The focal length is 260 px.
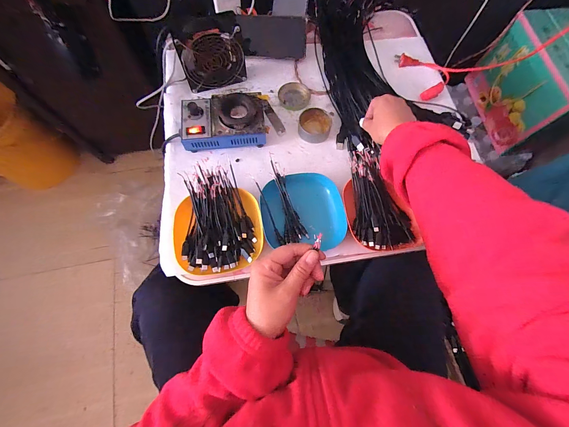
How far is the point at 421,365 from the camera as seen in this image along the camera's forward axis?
45.6 centimetres

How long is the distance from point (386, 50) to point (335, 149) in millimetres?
293

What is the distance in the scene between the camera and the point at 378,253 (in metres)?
0.423

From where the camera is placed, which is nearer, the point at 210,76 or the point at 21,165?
the point at 210,76

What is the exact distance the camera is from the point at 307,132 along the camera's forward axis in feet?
1.684

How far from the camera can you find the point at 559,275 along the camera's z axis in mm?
223

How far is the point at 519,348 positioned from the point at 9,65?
1093 millimetres

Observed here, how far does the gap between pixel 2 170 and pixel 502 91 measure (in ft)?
5.247

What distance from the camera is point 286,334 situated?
314 mm

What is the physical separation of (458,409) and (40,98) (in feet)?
3.621

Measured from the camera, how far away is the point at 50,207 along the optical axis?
42.21 inches

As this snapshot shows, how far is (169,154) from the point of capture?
0.494 metres

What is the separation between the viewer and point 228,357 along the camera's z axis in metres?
0.271

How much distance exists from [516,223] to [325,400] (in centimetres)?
25.9

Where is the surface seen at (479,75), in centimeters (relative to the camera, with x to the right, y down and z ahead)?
(65.4, -46.1, 87.6)

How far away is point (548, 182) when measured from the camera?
0.599 meters

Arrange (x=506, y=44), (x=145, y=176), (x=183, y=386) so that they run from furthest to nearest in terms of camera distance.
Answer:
(x=145, y=176) > (x=506, y=44) > (x=183, y=386)

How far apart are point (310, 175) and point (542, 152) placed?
84.9 centimetres

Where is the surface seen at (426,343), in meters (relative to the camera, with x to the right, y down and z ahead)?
(0.250, 0.230, 0.461)

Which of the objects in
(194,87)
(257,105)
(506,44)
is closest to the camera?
(257,105)

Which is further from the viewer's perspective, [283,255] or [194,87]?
[194,87]

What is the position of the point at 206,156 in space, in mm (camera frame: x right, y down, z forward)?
(-147, -107, 492)

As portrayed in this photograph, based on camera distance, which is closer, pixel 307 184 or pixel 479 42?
pixel 307 184
